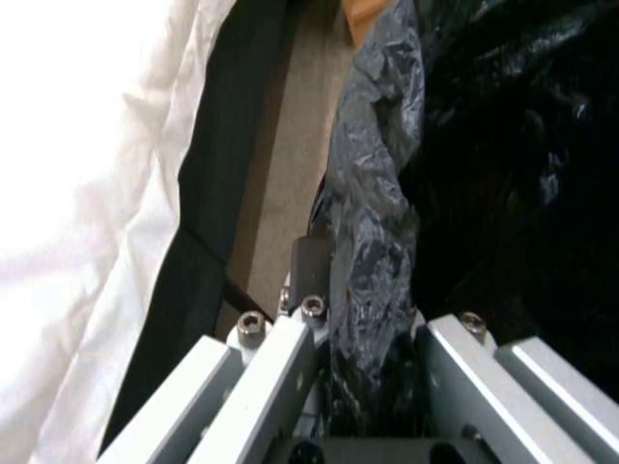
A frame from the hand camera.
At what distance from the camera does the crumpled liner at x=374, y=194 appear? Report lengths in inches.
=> Approx. 3 inches
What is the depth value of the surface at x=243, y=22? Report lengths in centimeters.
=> Approx. 53 centimeters
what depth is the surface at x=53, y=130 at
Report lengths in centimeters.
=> Approx. 19 centimeters
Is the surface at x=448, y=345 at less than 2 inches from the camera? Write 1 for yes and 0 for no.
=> 0
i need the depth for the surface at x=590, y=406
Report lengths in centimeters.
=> Approx. 6 centimeters
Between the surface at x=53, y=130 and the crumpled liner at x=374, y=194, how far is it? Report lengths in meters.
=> Approx. 0.21 meters
